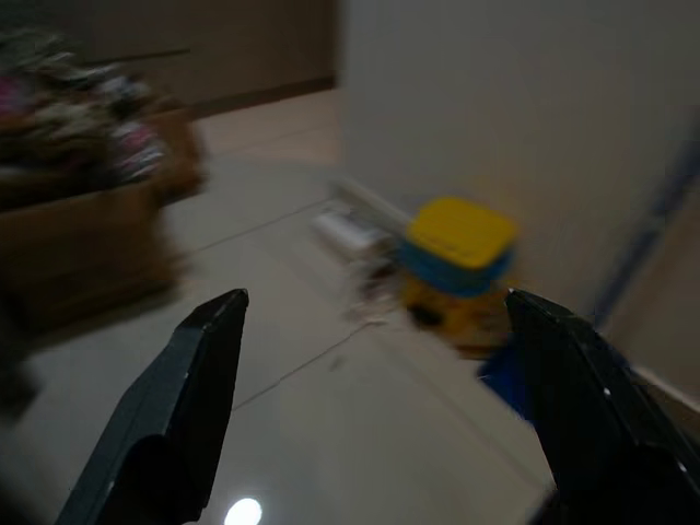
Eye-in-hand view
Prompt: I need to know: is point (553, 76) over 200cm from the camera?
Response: no

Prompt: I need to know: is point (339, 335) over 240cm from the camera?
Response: no

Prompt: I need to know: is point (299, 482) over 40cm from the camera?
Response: yes

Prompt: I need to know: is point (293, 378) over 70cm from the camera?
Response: yes

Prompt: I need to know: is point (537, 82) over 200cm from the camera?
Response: no

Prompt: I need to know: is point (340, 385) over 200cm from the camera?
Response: no

